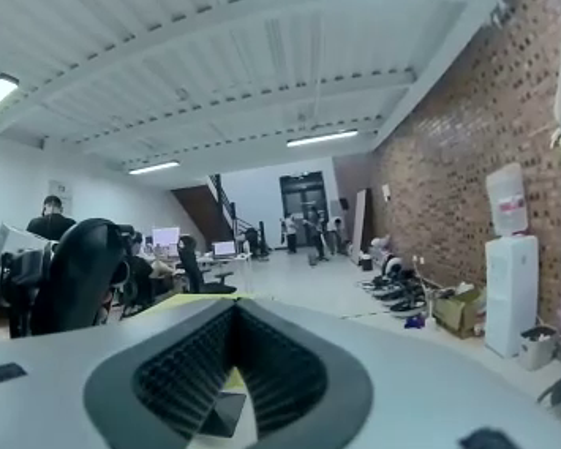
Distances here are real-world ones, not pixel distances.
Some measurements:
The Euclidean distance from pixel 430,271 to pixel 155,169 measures 511.2 cm.
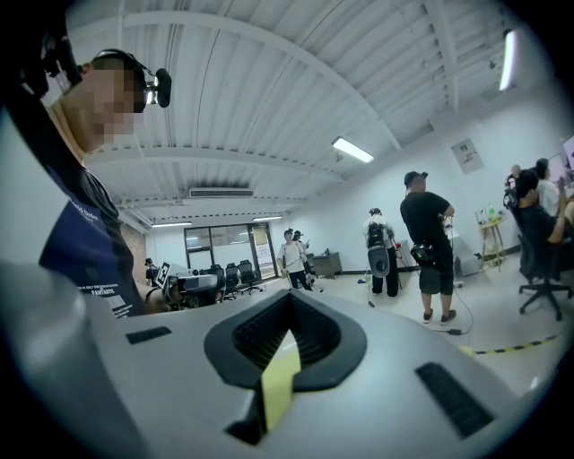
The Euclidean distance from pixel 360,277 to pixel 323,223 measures 206.5 cm.
